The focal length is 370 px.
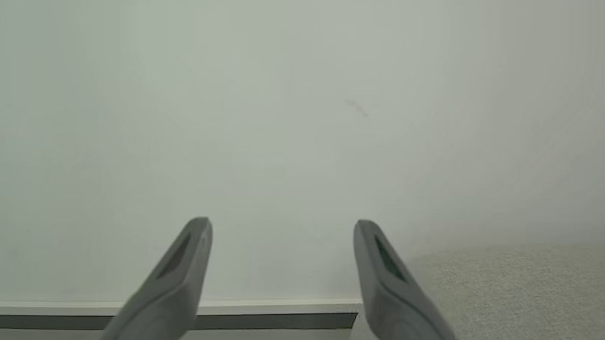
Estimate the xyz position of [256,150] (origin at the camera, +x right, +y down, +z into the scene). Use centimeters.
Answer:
(-7.2, -3.0, 56.3)

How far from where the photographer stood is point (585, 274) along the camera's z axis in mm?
296

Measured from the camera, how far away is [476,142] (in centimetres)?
56.1

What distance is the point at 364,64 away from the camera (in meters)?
0.521

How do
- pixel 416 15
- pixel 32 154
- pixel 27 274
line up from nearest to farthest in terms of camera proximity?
pixel 416 15
pixel 32 154
pixel 27 274

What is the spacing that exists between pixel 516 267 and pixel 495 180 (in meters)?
0.296

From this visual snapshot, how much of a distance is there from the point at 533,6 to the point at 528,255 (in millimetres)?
342

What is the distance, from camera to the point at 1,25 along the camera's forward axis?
49.4cm

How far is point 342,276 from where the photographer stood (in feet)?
2.144

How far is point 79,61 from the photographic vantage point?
1.685ft

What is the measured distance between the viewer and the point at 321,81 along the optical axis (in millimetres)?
527

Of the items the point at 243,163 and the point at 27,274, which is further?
the point at 27,274

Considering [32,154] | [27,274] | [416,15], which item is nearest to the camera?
[416,15]

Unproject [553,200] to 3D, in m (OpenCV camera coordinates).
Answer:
(0.409, 0.050, 0.598)

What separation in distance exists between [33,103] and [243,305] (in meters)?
0.479

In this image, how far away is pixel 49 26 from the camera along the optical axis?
1.629 ft

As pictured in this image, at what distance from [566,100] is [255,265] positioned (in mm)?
548

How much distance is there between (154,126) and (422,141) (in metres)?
0.405

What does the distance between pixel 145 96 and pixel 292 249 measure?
0.339 metres

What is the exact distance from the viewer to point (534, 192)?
59.3cm

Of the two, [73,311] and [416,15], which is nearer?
[416,15]

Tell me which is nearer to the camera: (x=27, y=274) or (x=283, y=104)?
(x=283, y=104)

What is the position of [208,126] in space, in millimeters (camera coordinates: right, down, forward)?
(-142, -65, 550)
